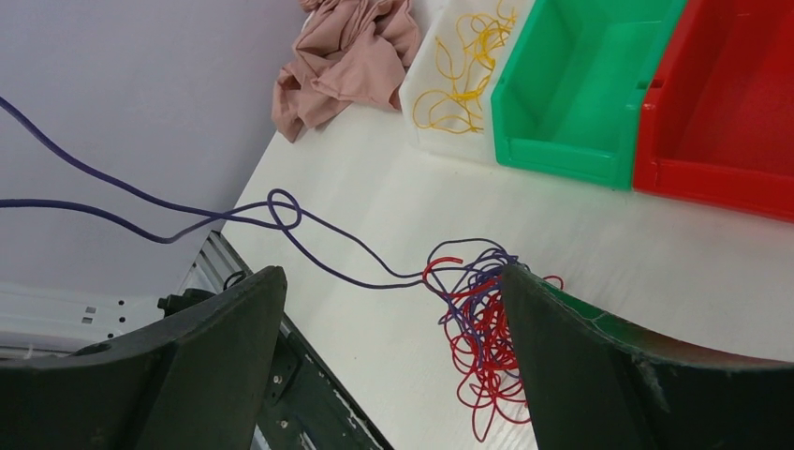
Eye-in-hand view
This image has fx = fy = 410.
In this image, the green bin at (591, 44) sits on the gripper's right.
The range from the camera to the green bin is 39 centimetres.
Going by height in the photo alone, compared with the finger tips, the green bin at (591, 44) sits higher.
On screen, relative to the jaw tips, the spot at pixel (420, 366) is lower.
